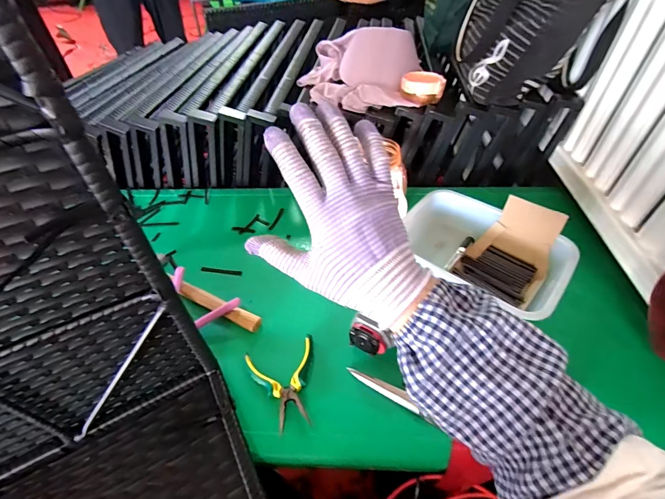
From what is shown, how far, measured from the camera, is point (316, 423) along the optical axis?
50.2cm

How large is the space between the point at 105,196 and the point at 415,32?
3.709ft

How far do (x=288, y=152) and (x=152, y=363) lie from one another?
1.244ft

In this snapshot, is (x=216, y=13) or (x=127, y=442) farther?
(x=216, y=13)

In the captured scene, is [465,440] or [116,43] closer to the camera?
[465,440]

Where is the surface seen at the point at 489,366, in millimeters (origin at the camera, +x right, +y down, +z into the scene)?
(117, 87, 269)

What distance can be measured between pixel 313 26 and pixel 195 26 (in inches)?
54.37

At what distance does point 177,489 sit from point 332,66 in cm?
85.2

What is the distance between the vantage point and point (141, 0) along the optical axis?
149.2cm

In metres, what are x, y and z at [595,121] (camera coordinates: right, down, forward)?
(0.503, -0.244, 0.694)

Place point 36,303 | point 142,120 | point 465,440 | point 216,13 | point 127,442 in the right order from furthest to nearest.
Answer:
point 216,13 > point 142,120 > point 127,442 > point 36,303 > point 465,440

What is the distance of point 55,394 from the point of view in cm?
44.0

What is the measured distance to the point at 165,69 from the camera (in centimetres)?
103.1

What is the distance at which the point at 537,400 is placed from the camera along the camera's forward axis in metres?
0.252

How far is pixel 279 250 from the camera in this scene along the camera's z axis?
297mm

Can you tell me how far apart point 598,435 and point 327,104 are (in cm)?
31.7

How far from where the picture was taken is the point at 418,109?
2.512 feet

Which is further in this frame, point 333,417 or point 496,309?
point 333,417

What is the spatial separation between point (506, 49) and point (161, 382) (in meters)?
0.821

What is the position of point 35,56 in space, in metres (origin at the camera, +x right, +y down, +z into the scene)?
(-0.198, -0.129, 0.241)

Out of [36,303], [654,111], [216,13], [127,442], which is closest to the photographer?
[36,303]

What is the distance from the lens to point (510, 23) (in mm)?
656

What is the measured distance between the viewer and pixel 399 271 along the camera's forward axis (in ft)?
0.928
